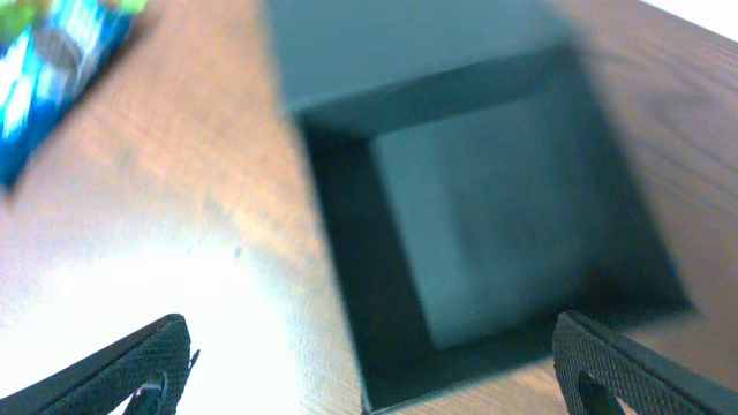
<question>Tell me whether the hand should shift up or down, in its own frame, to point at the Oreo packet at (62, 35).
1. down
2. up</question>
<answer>2</answer>
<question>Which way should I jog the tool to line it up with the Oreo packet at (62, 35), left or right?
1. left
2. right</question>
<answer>1</answer>
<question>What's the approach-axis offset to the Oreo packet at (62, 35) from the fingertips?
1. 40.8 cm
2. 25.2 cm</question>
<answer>2</answer>
